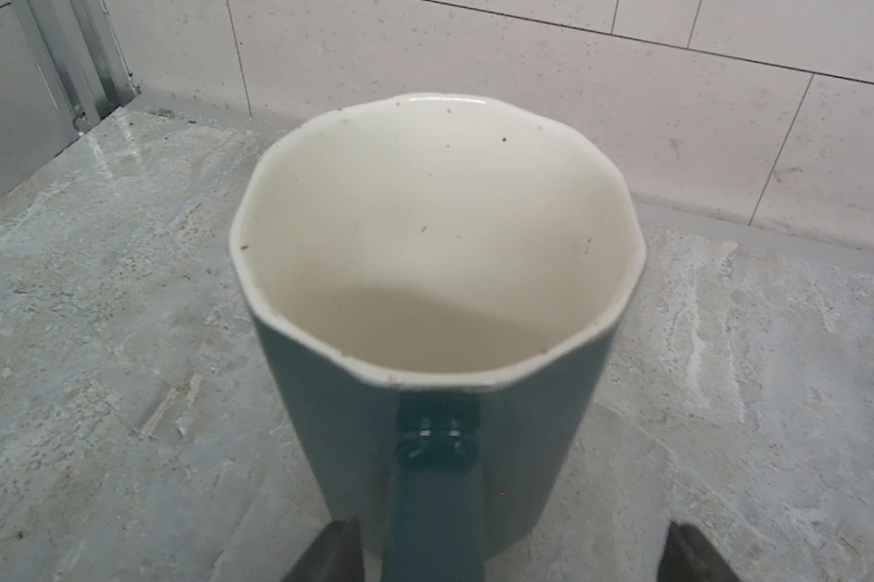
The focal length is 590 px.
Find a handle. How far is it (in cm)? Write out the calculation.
Pixel: (433, 555)
Endpoints: (385, 549), (484, 550)
Apparent span = √((484 - 385)² + (550 - 549)²) = 99 px
True span ≈ 1.5 cm
Depth = focal length · true span / apparent span = 590 · 1.5 / 99 = 8.9 cm
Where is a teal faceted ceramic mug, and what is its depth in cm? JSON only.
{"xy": [439, 252], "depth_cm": 17.8}
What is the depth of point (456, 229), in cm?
17.3
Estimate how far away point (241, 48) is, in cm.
34.9
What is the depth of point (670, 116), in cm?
31.3
